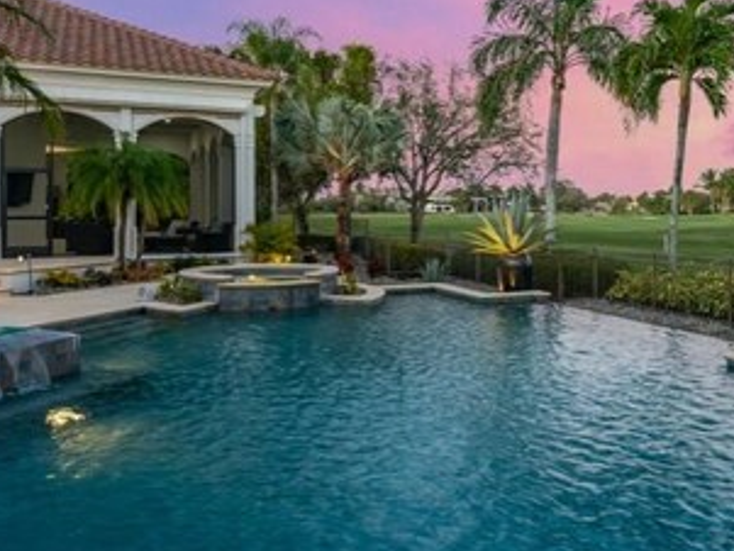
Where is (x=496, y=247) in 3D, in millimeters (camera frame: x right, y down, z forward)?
(3183, -718, 18534)

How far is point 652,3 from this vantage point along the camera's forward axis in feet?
57.2

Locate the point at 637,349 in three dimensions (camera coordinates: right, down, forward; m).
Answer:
(4.22, 1.13, 11.77)

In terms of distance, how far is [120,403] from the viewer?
29.9 ft

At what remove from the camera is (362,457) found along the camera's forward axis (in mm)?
6975

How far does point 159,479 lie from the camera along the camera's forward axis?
6558 mm

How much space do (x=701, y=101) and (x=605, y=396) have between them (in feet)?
38.5

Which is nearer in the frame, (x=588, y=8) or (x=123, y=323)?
(x=123, y=323)

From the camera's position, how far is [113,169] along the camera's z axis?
17.8 m

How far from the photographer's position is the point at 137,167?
17.8m

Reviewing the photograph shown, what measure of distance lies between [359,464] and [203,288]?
10380 mm

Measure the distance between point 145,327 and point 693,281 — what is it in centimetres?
1044

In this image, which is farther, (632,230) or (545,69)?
(632,230)

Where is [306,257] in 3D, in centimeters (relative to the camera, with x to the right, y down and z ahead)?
(-182, -64, 2423)

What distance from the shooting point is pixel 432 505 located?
5845 mm

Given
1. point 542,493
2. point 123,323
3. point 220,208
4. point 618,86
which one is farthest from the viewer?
point 220,208

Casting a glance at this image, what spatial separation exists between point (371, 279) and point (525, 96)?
7.52 m

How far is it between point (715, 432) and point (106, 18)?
2379cm

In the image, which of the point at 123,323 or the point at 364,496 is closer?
the point at 364,496

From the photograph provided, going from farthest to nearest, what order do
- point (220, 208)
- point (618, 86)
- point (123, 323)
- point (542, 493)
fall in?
point (220, 208)
point (618, 86)
point (123, 323)
point (542, 493)

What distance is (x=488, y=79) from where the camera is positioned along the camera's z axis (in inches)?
855

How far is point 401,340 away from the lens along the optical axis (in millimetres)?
12832

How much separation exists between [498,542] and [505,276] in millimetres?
13123
